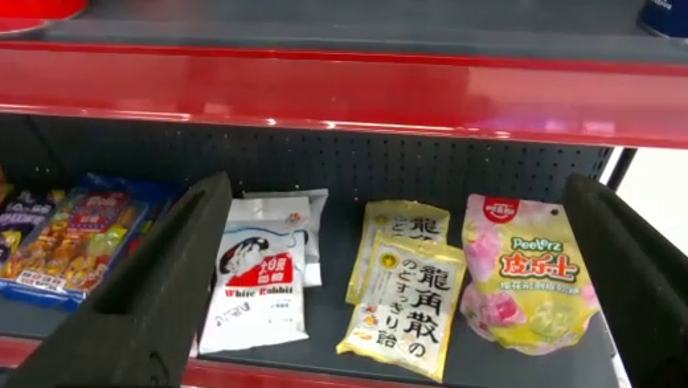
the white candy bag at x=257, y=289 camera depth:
587 mm
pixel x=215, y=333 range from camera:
568 mm
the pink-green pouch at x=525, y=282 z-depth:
487 mm
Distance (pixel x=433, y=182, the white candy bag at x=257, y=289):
314 mm
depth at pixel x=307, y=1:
279 mm
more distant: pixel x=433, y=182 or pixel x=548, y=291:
pixel x=433, y=182
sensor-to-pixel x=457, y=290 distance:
586 mm
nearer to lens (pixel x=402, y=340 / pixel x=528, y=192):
pixel x=402, y=340
